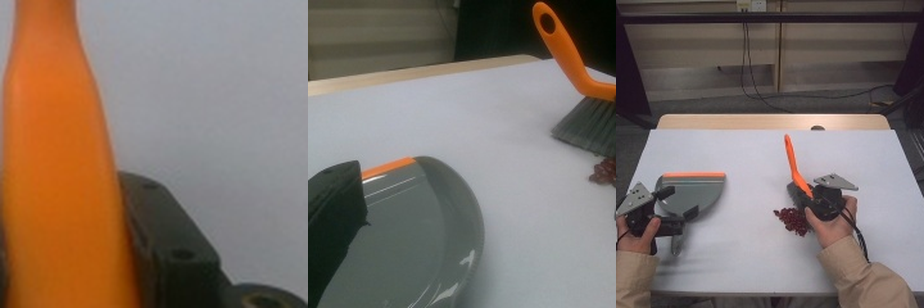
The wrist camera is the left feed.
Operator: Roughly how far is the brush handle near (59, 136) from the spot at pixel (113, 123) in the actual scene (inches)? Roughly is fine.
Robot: They're about 5 in apart.
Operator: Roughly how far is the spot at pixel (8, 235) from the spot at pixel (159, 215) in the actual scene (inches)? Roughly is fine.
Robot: They're about 1 in apart.
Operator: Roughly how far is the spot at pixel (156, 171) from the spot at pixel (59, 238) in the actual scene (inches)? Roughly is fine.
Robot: They're about 5 in apart.
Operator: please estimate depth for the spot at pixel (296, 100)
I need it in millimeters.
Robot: It's roughly 229 mm from the lens.
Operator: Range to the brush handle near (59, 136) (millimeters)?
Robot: The depth is 89 mm.
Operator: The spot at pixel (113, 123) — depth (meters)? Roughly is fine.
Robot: I'd estimate 0.21 m.
